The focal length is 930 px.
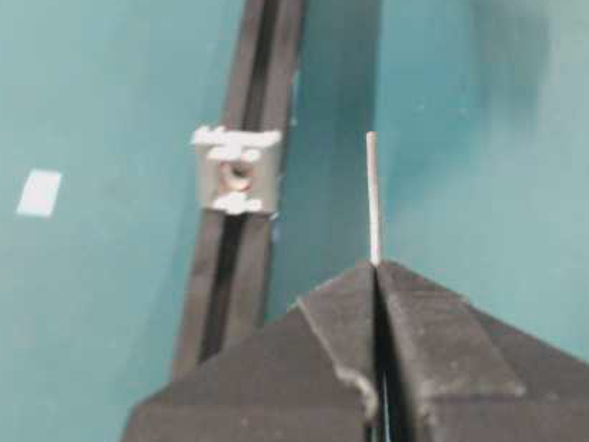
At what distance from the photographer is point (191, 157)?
31.8 centimetres

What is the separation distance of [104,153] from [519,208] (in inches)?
5.54

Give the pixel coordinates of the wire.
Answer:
[372,196]

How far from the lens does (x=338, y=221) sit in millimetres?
301

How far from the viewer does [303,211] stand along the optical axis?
0.303 m

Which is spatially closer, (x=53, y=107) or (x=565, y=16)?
(x=53, y=107)

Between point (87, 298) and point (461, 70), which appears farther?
point (461, 70)

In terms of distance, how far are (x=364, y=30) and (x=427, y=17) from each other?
1.06 inches

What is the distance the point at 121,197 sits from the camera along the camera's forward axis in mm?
305

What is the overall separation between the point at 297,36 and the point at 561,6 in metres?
0.134

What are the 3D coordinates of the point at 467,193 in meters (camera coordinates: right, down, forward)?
(0.058, -0.009, 0.310)

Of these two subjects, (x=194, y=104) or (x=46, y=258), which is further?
(x=194, y=104)

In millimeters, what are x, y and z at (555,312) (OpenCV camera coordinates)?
(80, 28, 280)

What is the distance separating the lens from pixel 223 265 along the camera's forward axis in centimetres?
24.7

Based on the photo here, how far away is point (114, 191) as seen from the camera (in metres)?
0.307

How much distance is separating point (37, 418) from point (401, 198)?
133 millimetres

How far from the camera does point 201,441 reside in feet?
0.255

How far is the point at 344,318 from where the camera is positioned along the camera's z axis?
0.372ft
